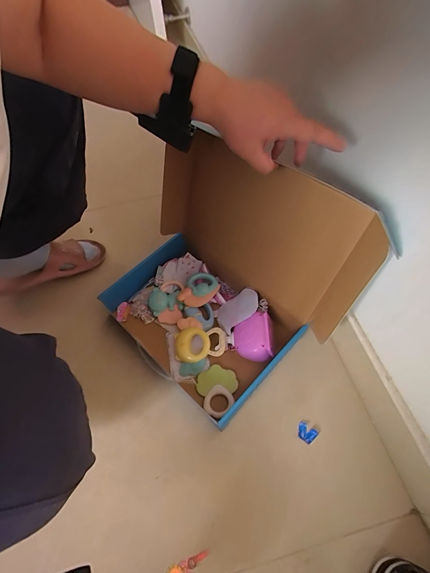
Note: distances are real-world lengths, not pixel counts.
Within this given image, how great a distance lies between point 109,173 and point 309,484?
81.8cm

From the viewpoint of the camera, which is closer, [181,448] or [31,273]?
[181,448]

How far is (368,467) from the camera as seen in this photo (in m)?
0.466

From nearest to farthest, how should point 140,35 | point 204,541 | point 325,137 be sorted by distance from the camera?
1. point 140,35
2. point 325,137
3. point 204,541

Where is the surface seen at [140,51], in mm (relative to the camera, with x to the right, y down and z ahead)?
(-71, -223, 280)

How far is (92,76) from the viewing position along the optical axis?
0.981ft

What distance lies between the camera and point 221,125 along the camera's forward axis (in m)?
0.325

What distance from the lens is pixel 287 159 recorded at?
393mm

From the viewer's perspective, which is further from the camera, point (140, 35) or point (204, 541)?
point (204, 541)

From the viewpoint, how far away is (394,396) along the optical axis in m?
0.424

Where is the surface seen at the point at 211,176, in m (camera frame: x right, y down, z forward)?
(-0.006, -0.208, 0.558)

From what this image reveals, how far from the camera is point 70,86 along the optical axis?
307 millimetres

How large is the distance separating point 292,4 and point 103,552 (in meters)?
0.858

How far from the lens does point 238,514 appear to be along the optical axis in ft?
1.465

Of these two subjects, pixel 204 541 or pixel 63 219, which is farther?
pixel 63 219

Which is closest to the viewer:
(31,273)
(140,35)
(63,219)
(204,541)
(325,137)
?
(140,35)

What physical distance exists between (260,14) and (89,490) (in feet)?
3.104

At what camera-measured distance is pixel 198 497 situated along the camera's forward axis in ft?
1.517

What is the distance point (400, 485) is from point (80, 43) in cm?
69.1

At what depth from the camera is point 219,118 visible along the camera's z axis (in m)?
0.319

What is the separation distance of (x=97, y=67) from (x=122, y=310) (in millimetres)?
442

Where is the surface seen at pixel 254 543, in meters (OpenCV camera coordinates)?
(0.057, 0.370, 0.424)
